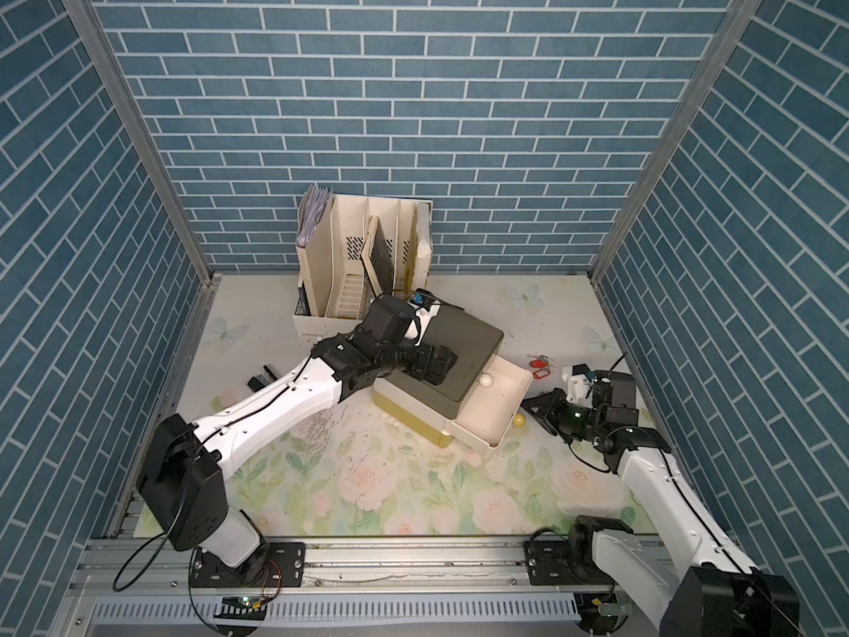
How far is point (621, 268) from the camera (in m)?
1.157
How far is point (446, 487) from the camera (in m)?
0.847
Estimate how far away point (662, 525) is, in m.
0.497
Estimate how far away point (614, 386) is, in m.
0.654
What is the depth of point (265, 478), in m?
0.856
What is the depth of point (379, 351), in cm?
59.5
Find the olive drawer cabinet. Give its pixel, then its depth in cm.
(431, 410), 79.8 cm
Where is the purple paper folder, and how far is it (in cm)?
(308, 222), 90.8 cm
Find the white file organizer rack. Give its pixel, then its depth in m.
(361, 251), 0.992 m
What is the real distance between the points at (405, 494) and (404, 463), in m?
0.063
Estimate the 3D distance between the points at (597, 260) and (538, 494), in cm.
73.6
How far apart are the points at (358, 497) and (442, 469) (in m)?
0.186
